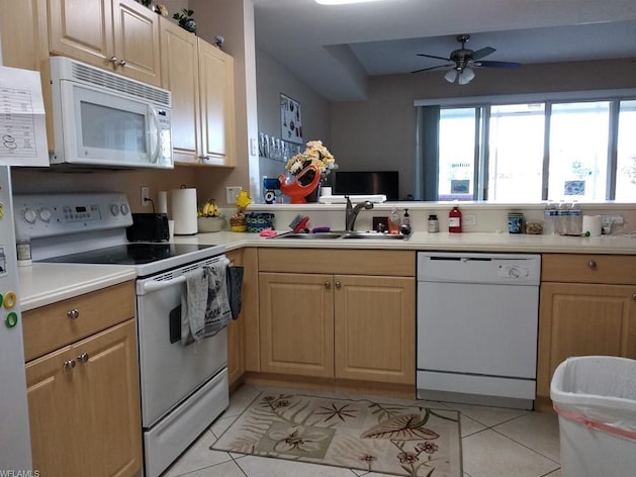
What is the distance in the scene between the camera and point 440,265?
2287 millimetres

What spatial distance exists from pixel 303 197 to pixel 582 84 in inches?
202

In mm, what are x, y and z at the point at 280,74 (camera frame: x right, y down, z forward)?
(-391, -1718, 4917)

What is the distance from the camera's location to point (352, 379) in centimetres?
249

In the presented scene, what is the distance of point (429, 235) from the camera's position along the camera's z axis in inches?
103

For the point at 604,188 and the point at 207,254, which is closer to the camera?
the point at 207,254

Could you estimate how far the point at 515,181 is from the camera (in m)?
6.63

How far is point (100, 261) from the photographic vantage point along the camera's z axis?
5.91 ft

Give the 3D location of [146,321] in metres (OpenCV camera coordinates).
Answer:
(-0.62, 0.30, 1.69)

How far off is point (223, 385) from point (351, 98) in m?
5.38

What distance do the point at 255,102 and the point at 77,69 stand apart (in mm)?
1616

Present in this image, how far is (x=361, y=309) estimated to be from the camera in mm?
2412

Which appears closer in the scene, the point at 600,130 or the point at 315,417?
the point at 315,417

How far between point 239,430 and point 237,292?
0.63 m

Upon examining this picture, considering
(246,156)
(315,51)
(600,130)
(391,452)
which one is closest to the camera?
(391,452)

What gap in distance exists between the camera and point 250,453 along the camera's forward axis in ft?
6.52

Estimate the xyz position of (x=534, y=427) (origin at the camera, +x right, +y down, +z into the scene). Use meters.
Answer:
(0.99, 0.87, 2.16)

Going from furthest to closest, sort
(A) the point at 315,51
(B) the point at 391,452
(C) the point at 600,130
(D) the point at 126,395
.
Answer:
1. (C) the point at 600,130
2. (A) the point at 315,51
3. (B) the point at 391,452
4. (D) the point at 126,395

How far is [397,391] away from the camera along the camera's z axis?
8.13ft

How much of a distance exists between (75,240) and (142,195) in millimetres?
595

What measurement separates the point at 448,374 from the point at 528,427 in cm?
41

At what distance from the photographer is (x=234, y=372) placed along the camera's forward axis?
2.47 m

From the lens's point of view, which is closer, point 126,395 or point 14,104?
point 14,104
